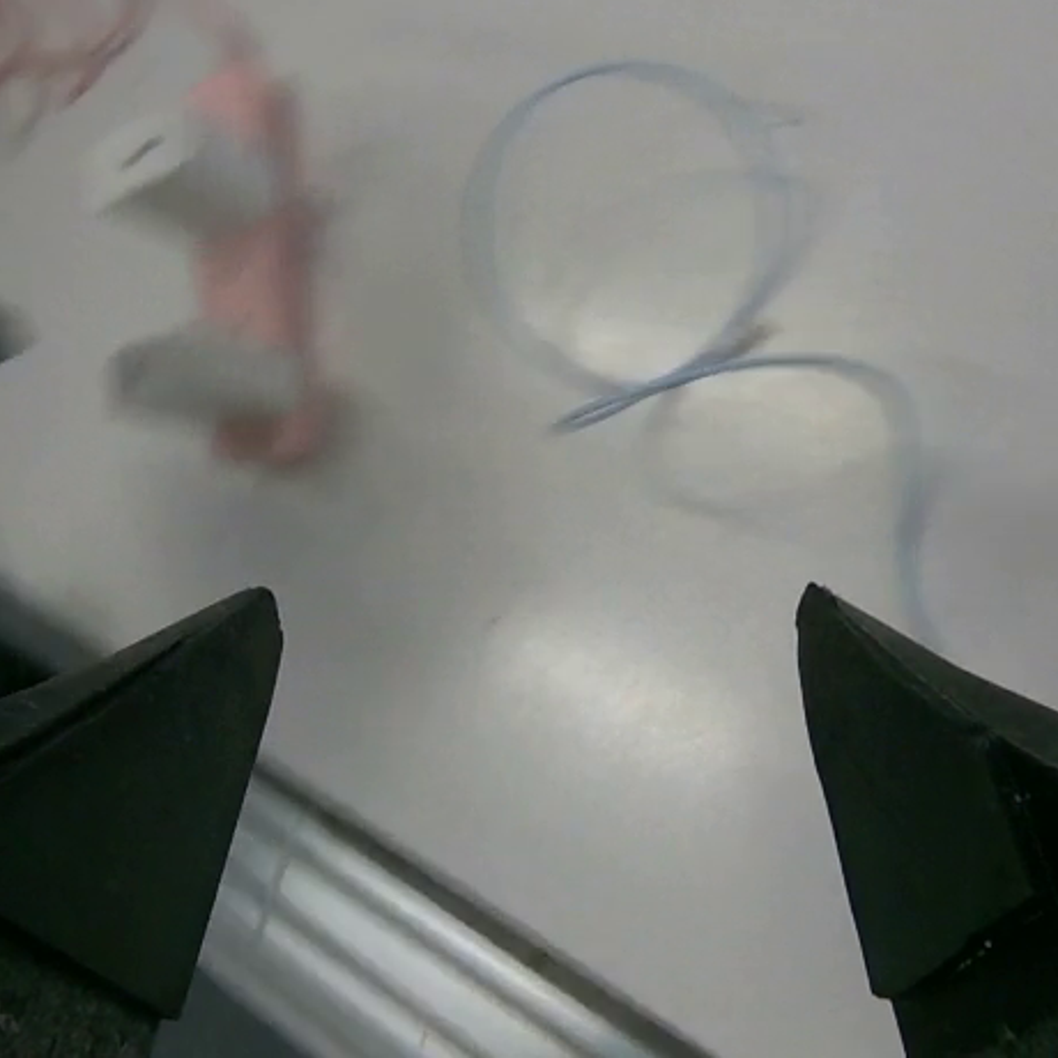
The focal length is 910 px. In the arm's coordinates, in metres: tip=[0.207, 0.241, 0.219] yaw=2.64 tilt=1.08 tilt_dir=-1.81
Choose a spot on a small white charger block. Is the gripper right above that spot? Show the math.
Small white charger block: pixel (171, 173)
Where the gripper would land: (798, 623)
Gap right in the picture: about -0.247 m
Gap up in the picture: about 0.194 m
Picture right, in the arm's axes = (cos(yaw), sin(yaw)) = (cos(2.64), sin(2.64)) = (-0.877, 0.481)
Picture up, in the arm's axes = (-sin(yaw), cos(yaw)) = (-0.481, -0.877)
Move = gap right * picture right + gap up * picture up = -0.247 * (-0.877, 0.481) + 0.194 * (-0.481, -0.877) = (0.123, -0.289) m
Goal = tip + move = (0.207, 0.241) + (0.123, -0.289) = (0.330, -0.048) m
Distance to move = sqrt(0.123^2 + (-0.289)^2) = 0.314 m
Lined up (within 0.02 m)? 0.314 >= 0.02, so no
